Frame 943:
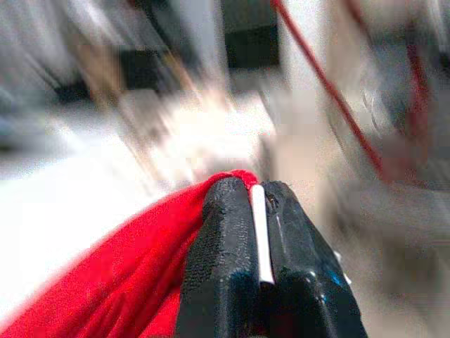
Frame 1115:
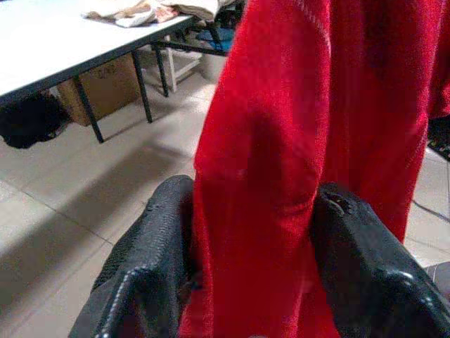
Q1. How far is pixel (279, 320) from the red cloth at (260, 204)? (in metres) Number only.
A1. 0.051

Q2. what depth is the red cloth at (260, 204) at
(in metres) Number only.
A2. 0.077

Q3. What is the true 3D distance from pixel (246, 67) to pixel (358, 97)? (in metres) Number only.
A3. 0.043

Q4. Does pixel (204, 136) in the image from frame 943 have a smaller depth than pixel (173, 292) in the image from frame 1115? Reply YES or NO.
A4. NO

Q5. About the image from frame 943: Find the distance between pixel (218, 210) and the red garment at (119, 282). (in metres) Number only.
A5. 0.045

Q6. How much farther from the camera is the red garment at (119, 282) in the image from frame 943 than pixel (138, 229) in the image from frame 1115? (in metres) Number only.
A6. 0.025

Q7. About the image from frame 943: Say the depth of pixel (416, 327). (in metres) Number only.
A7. 0.761

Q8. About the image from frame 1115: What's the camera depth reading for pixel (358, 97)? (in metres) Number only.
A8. 0.088

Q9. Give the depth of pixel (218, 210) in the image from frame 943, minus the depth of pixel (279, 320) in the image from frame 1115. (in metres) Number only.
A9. -0.031

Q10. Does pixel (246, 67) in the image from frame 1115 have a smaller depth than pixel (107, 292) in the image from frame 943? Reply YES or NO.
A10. YES

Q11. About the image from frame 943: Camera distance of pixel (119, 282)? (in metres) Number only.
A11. 0.090

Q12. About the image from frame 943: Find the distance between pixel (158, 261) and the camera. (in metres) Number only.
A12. 0.088

